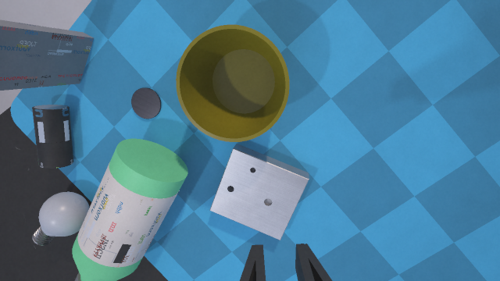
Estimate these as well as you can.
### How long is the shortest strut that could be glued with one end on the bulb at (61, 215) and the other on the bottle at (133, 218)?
0.5cm

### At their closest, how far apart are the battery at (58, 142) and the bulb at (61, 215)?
2.4cm

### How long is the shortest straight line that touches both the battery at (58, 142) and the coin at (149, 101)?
5.4cm

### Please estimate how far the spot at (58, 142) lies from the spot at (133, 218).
9.8cm

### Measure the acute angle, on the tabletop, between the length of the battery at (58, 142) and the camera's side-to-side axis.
86 deg

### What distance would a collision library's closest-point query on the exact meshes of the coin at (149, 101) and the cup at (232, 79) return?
4.5cm

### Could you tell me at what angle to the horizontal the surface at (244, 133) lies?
83 deg

